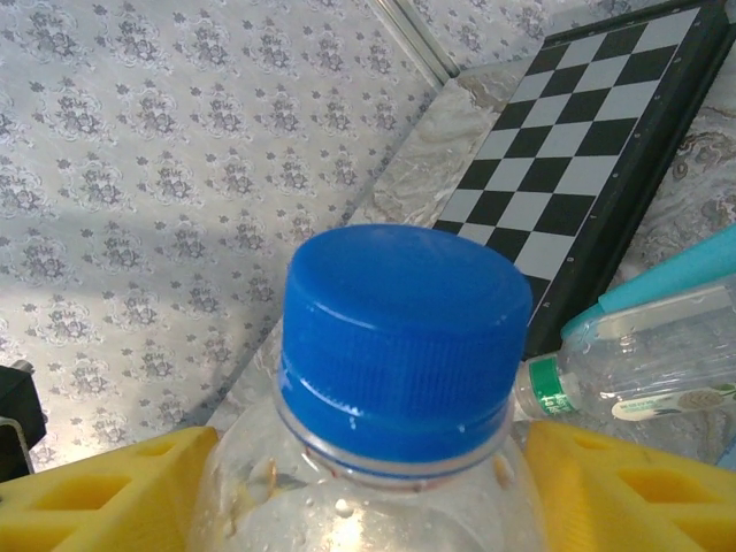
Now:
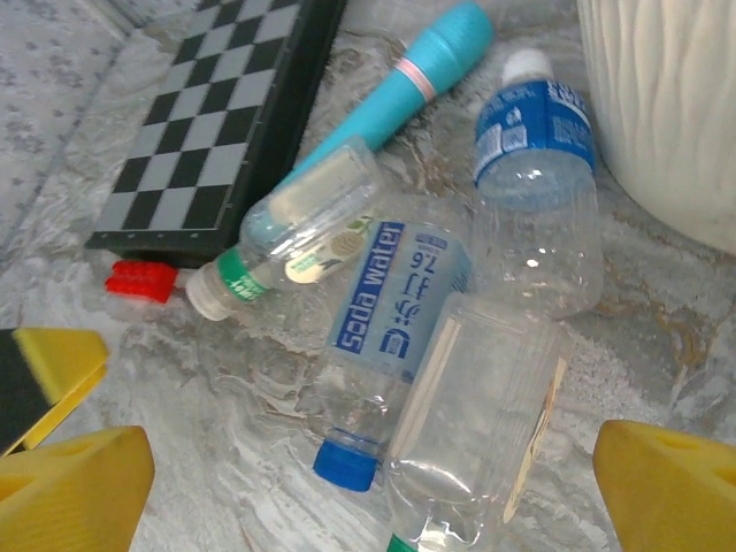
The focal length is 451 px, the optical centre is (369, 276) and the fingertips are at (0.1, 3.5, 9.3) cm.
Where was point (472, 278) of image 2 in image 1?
out of view
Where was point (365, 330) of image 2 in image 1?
out of view
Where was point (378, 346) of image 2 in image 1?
out of view
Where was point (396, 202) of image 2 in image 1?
out of view
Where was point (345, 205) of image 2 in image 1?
[715, 363]
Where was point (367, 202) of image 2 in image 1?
out of view
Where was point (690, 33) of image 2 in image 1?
out of view
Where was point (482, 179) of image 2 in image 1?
out of view
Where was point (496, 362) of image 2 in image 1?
out of view
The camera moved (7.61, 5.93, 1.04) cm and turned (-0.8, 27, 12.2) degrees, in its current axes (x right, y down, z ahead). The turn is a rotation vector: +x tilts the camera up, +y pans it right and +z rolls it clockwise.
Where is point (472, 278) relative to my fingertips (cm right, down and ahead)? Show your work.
In image 1: out of view, so can't triangulate
Estimated depth: about 23.3 cm
Right of the camera = (x - centre x) * depth / focal length = (472 - 369) * 23.3 / 451 = 5.3 cm
Down from the camera = (y - centre y) * depth / focal length = (278 - 276) * 23.3 / 451 = 0.1 cm
Offset = (right, down, depth) - fingertips = (5.3, 0.1, 23.3) - (0.1, 3.5, 9.3) = (5.2, -3.4, 14.0) cm
Is that point where the fingertips would close? no
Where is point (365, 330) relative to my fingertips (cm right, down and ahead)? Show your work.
In image 1: out of view, so can't triangulate
Estimated depth: about 23.2 cm
Right of the camera = (x - centre x) * depth / focal length = (365 - 369) * 23.2 / 451 = -0.2 cm
Down from the camera = (y - centre y) * depth / focal length = (330 - 276) * 23.2 / 451 = 2.8 cm
Offset = (right, down, depth) - fingertips = (-0.2, 2.8, 23.2) - (0.1, 3.5, 9.3) = (-0.3, -0.7, 13.9) cm
Is that point where the fingertips would close? no
